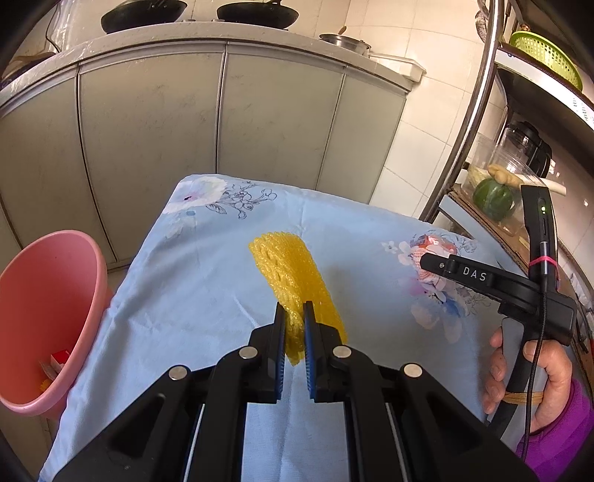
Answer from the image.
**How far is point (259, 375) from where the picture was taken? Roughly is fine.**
Roughly 7 cm from the viewpoint.

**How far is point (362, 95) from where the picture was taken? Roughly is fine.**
Roughly 68 cm from the viewpoint.

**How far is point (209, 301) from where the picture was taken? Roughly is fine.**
Roughly 18 cm from the viewpoint.

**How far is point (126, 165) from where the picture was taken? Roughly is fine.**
Roughly 47 cm from the viewpoint.

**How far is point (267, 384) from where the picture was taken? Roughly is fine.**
Roughly 7 cm from the viewpoint.

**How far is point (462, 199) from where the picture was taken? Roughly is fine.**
Roughly 40 cm from the viewpoint.

